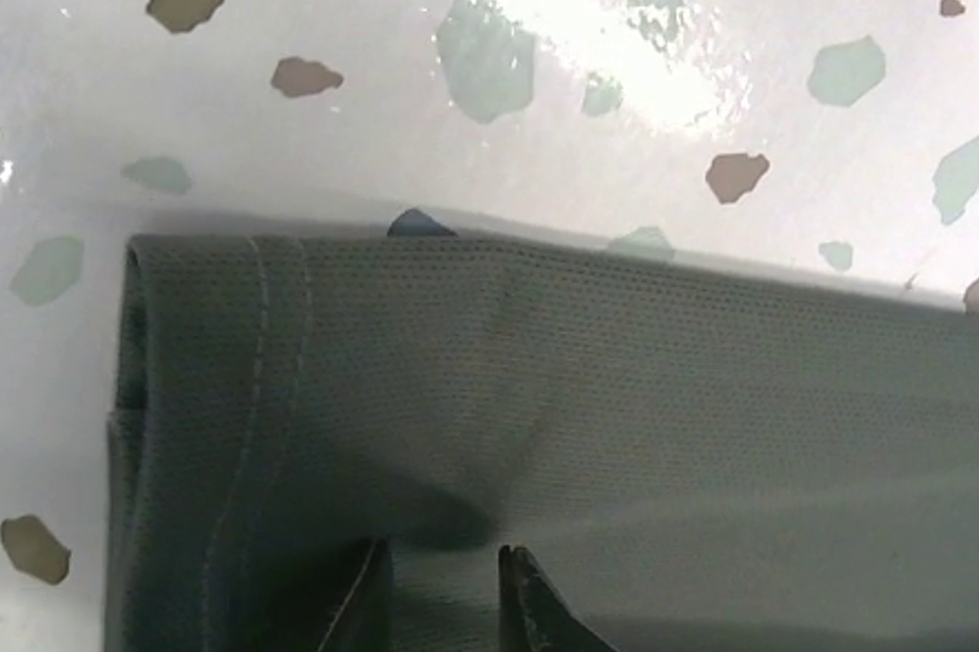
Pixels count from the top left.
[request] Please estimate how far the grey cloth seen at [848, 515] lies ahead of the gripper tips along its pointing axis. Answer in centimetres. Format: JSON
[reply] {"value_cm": 2.8}
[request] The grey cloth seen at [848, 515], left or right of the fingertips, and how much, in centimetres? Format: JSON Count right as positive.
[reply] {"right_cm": 8.6}
